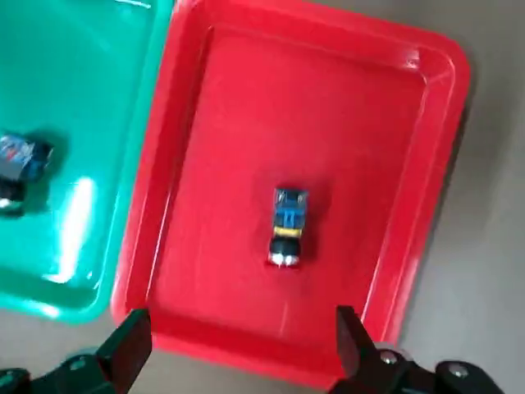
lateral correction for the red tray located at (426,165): right
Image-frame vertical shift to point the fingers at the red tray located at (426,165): up
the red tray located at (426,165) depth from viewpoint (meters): 0.278
